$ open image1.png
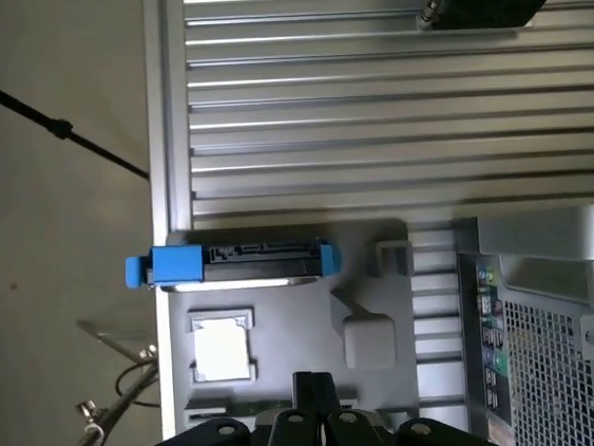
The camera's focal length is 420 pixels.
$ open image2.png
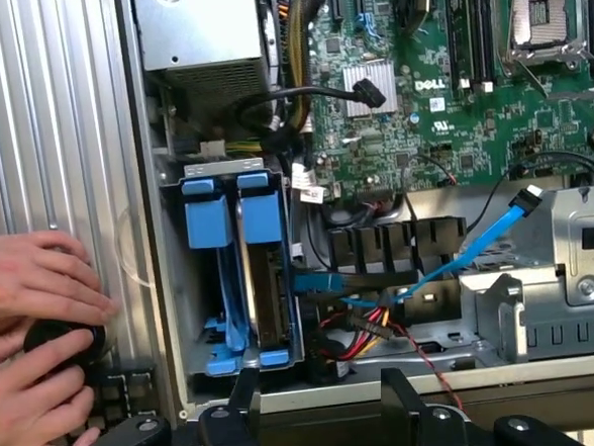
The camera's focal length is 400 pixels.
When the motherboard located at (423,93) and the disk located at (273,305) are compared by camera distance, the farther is the motherboard.
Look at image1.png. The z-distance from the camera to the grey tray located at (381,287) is 372 millimetres.
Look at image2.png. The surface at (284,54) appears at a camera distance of 333 millimetres.
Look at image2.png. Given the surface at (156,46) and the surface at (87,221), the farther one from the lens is the surface at (87,221).
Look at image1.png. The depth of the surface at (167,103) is 385 millimetres.
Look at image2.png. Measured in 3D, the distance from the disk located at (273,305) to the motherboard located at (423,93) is 244 millimetres.
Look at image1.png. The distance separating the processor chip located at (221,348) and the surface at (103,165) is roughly 1021 millimetres.
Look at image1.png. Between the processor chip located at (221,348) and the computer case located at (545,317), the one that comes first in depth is the computer case.
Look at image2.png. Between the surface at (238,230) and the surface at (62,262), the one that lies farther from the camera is the surface at (62,262).
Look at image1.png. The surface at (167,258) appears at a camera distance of 216 millimetres.
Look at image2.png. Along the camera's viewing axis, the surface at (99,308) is 364 millimetres out.
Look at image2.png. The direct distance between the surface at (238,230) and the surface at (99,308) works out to 211 millimetres.
